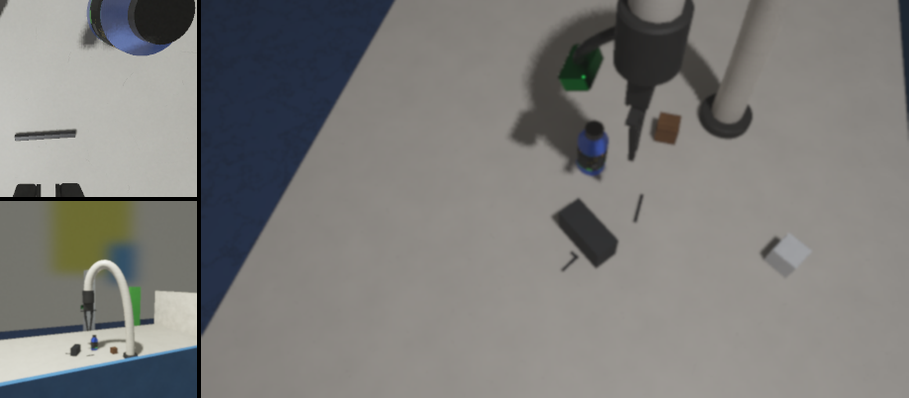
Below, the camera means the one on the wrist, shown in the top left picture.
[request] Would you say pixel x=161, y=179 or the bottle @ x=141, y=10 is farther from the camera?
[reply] pixel x=161, y=179
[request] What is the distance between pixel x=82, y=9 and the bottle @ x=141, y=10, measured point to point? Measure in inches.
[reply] 4 in
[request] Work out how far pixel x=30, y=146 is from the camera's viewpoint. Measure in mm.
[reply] 292 mm
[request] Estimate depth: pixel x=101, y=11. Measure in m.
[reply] 0.22 m
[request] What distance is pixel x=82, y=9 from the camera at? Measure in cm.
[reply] 27 cm
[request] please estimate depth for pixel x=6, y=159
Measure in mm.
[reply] 291 mm
